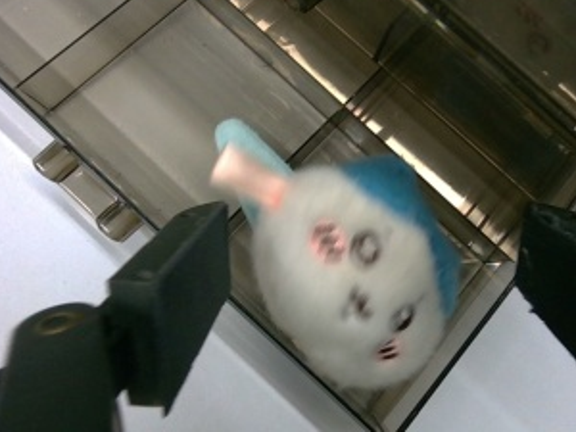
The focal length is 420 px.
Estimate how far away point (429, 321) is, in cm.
10.8
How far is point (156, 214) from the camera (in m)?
0.14
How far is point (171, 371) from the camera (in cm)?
6.5
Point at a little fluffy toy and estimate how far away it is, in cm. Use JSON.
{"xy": [354, 267], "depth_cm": 10.0}
